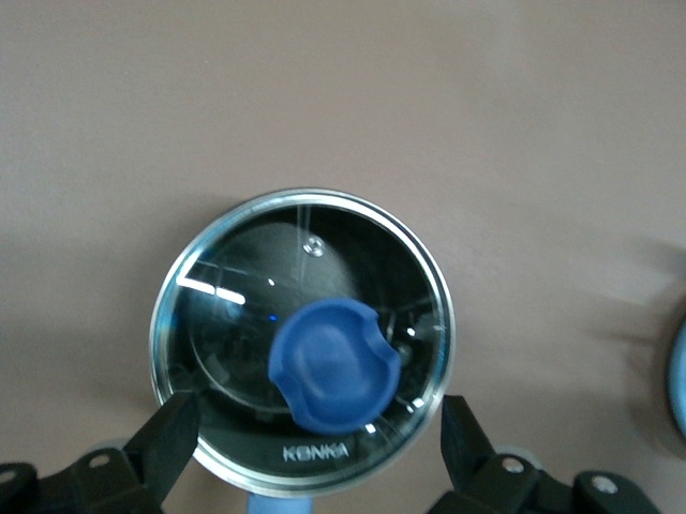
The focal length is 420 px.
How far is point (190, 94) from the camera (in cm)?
29.4
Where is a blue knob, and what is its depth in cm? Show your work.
Position in the image: (334, 368)
Edge pixels: (302, 307), (365, 424)
Size in the image = √((365 − 302)² + (424 − 307)²) = 133 px
Real size ≈ 6.2 cm
Depth = focal length × real size ÷ size in the image = 420 × 6.2 ÷ 133 = 19.6 cm
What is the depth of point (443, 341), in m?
0.260
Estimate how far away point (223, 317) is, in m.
0.292
